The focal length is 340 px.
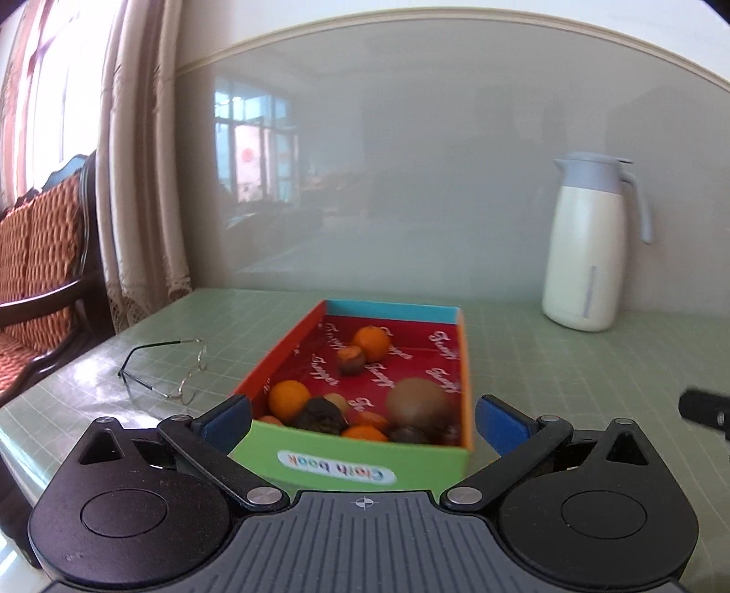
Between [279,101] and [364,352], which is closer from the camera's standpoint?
[364,352]

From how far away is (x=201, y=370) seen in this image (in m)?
0.366

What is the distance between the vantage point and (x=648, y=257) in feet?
1.539

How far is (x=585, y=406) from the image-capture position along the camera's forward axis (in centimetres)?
28.1

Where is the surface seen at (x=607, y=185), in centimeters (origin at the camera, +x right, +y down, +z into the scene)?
(34.1, -18.3, 36.4)

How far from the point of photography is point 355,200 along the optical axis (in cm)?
58.9

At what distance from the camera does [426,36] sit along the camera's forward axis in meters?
0.444

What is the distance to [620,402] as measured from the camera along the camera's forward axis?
0.277 m

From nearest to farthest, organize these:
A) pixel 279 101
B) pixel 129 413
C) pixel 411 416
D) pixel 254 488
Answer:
pixel 254 488 → pixel 411 416 → pixel 129 413 → pixel 279 101

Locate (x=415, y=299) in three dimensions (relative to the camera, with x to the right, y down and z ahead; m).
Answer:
(0.089, -0.029, 0.592)

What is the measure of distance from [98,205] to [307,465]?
714 mm

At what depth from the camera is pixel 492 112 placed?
0.472 metres

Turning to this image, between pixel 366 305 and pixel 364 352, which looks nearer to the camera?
pixel 364 352

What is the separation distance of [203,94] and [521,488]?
836mm

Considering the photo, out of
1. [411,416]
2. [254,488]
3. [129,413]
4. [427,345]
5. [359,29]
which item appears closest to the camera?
[254,488]

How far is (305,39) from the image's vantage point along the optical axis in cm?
49.1

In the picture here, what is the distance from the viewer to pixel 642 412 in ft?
0.832

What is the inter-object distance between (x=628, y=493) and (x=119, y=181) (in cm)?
80.0

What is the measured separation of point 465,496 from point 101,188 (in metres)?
0.807

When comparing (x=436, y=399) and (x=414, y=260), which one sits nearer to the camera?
(x=436, y=399)

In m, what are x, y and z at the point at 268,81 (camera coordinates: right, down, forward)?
(-0.190, -0.465, 0.540)

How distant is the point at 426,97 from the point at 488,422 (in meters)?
0.559

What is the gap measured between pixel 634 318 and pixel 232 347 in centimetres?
65.5
